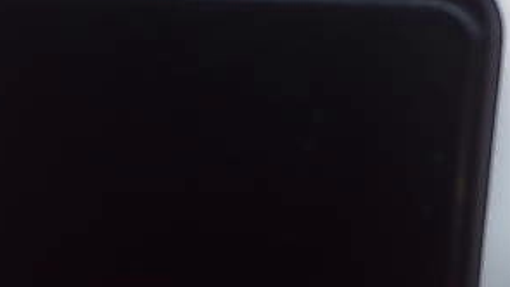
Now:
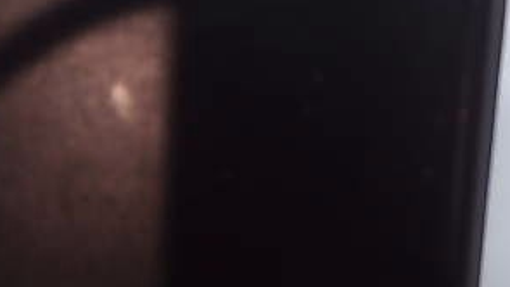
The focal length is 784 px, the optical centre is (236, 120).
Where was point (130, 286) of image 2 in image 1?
moved
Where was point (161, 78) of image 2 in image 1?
moved
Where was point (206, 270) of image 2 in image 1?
moved
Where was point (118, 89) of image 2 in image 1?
moved
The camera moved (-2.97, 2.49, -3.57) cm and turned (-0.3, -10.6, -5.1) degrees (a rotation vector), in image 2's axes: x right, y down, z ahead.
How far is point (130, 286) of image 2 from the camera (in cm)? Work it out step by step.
In image 1: it moved, so can't triangulate
Depth by eye: about 8.3 cm
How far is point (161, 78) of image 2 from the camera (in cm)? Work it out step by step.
In image 1: it moved, so can't triangulate
Depth by eye: about 8.0 cm
